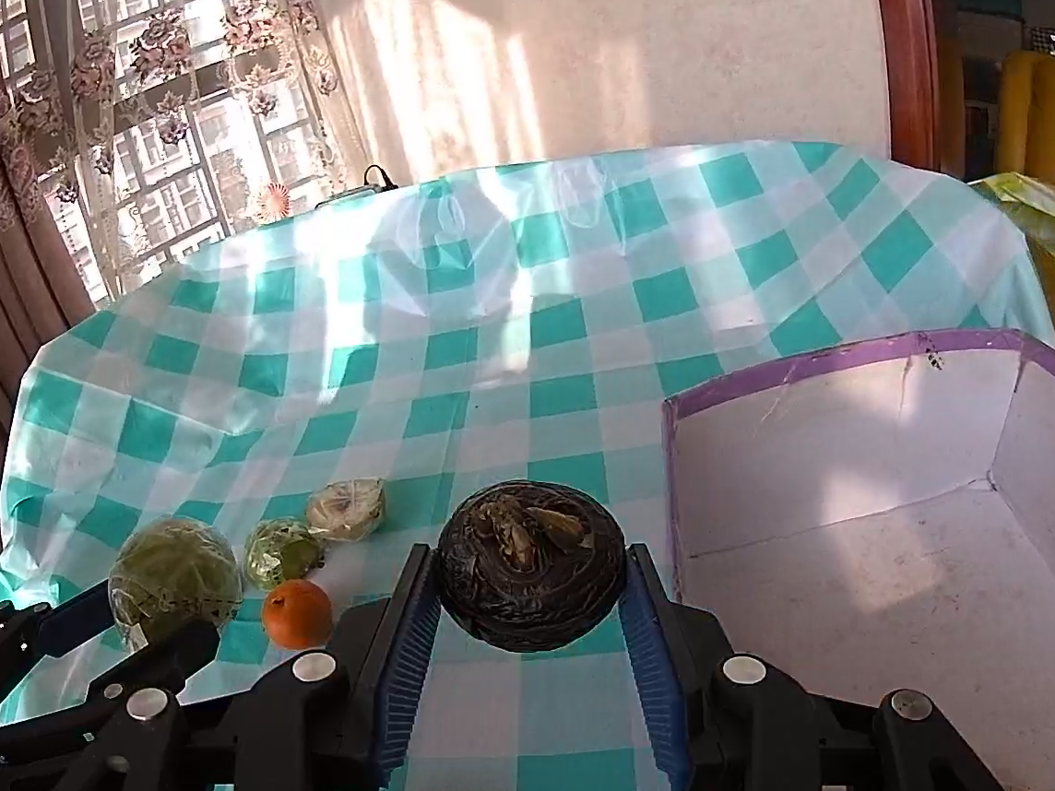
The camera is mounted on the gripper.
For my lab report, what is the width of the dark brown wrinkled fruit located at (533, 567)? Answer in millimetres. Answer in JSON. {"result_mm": 40}
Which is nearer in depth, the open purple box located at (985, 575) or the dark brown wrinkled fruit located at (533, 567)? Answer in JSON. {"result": "dark brown wrinkled fruit"}
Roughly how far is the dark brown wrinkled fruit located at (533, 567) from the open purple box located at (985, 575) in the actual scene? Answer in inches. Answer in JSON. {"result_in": 12}
